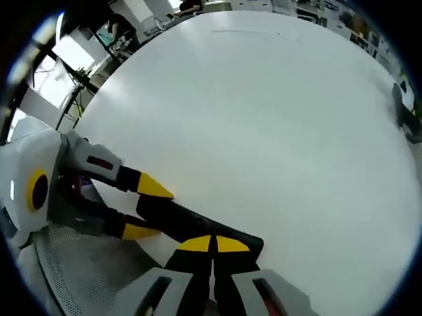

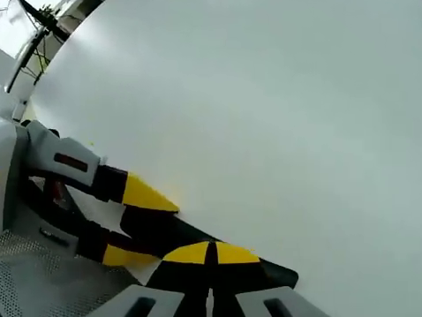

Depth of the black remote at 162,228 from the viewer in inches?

roughly 5.5 in

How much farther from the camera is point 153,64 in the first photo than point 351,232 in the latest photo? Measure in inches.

7.5 in

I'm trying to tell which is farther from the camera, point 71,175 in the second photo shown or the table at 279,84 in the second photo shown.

the table at 279,84 in the second photo shown

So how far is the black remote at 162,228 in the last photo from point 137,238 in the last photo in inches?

roughly 1.1 in

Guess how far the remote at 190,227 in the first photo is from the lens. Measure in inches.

roughly 5.4 in

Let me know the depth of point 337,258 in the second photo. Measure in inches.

roughly 4.2 in

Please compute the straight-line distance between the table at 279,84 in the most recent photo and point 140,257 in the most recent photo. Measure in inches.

roughly 7.7 in

